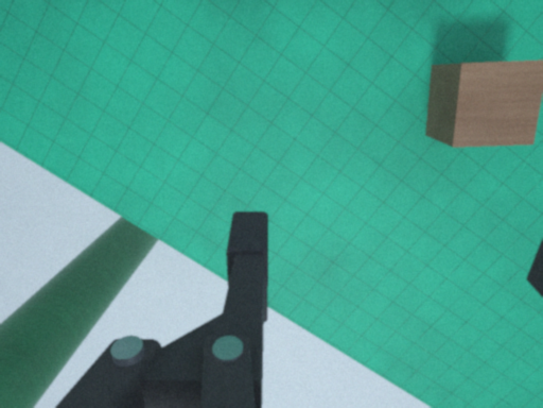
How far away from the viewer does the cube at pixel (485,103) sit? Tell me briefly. The cube at pixel (485,103) has a depth from the camera of 0.190 metres.
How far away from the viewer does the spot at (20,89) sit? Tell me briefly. The spot at (20,89) has a depth from the camera of 0.233 metres.
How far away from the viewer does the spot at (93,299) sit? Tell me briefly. The spot at (93,299) has a depth from the camera of 0.540 metres.
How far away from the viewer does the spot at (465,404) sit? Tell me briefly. The spot at (465,404) has a depth from the camera of 0.298 metres.
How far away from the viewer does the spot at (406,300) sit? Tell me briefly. The spot at (406,300) has a depth from the camera of 0.271 metres.
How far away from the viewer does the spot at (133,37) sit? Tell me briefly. The spot at (133,37) has a depth from the camera of 0.222 metres.
